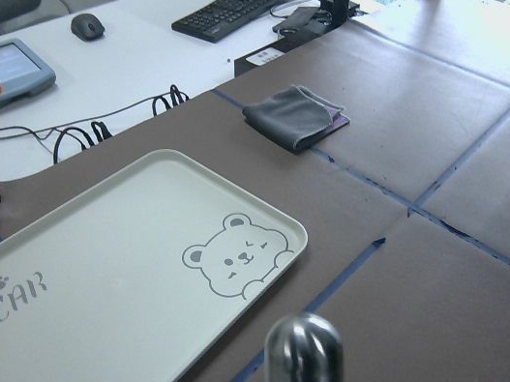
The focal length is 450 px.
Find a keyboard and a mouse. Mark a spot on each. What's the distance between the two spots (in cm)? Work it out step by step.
Keyboard: pixel (226, 14), depth ~ 121.5 cm
Mouse: pixel (86, 27), depth ~ 111.8 cm
Difference in the image plane ~ 34.7 cm
Depth difference = 121.5 - 111.8 = 9.7 cm
Distance = sqrt(difference in the image plane**2 + depth difference**2) = sqrt(34.7**2 + 9.7**2) = 36.0 cm
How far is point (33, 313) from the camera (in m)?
0.45
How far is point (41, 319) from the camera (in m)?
0.45
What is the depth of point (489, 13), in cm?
107.4
